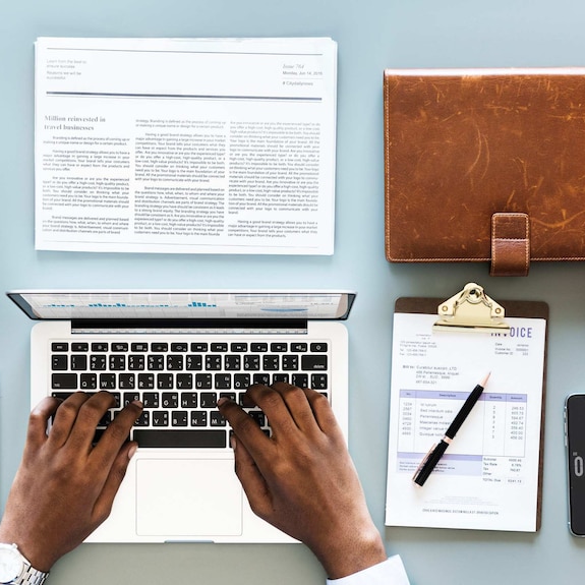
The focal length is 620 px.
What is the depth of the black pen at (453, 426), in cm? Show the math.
Opposite edges: (489, 372), (416, 485)
Physical size across the line of sight: about 18.4 cm
Size in pixels = sqrt((489 - 416)^2 + (485 - 372)^2) = 135 px
Depth = focal length * physical size / size in pixels = 620 * 18.4 / 135 = 84.5 cm
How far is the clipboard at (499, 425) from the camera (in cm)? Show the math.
Opposite edges: (473, 282), (463, 530)
Physical size across the line of sight: about 34.5 cm
Size in pixels = sqrt((473 - 463)^2 + (530 - 282)^2) = 248 px
Depth = focal length * physical size / size in pixels = 620 * 34.5 / 248 = 86.2 cm
